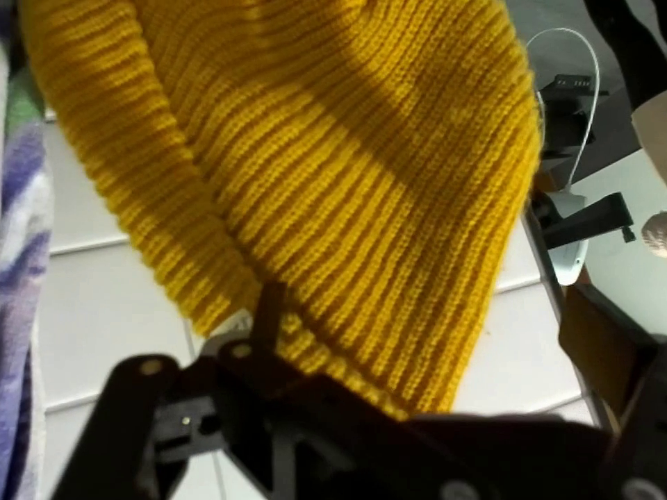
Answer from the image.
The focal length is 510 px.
Q1. Is the spot at (x=592, y=82) in excess of 1.9 m from the lens?
A1. no

Q2. In terms of depth, which comes first from the camera: the spot at (x=294, y=348) or the spot at (x=233, y=414)?
A2. spot at (x=233, y=414)

Q3. Is the spot at (x=10, y=469) nearer to the camera than the spot at (x=95, y=344), or the other way round?
A3. spot at (x=10, y=469)

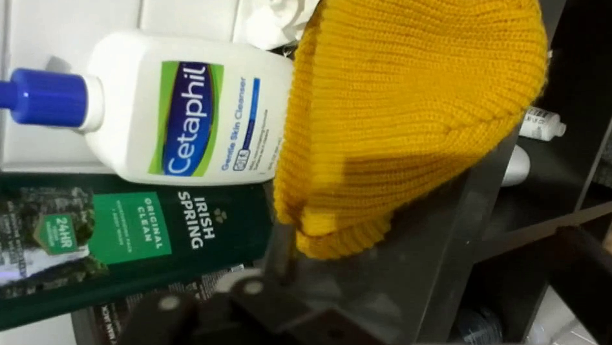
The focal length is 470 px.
Q4. Is the yellow knit hat at pixel (x=415, y=85) in excess of 0.1 m from the lens?
A4. yes

Q5. Is the spot at (x=413, y=115) nearer to the camera than the spot at (x=295, y=327), or the other way round?
A5. spot at (x=295, y=327)

